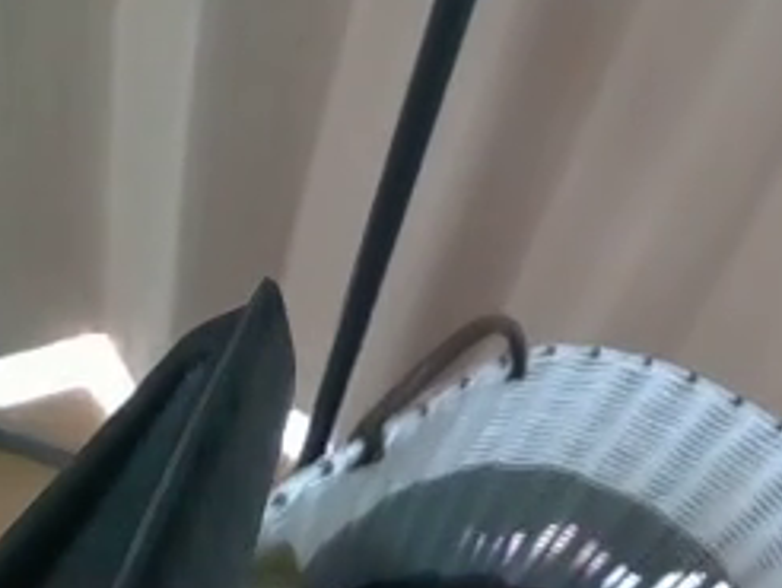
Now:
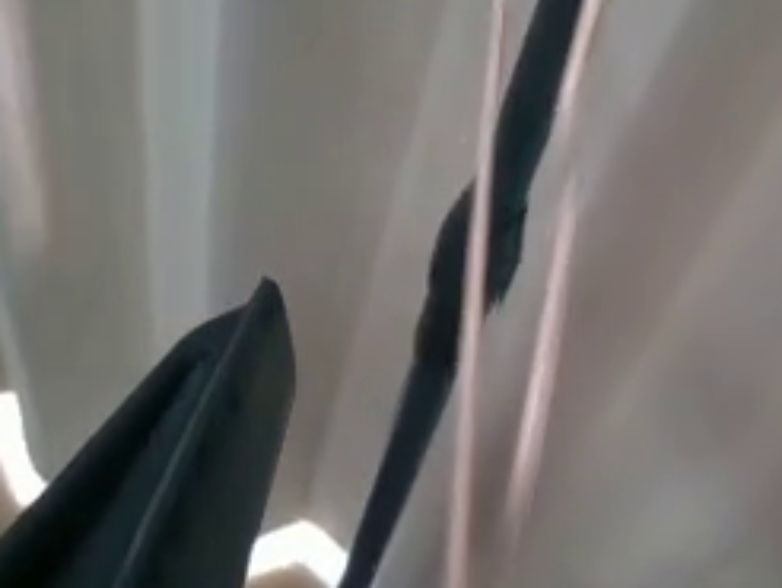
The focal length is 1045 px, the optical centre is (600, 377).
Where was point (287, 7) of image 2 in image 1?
out of view
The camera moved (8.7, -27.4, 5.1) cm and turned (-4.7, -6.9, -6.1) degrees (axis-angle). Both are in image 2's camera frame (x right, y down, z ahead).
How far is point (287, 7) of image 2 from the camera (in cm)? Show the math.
Match in image 1: out of view, so can't triangulate
Depth ≈ 57.5 cm
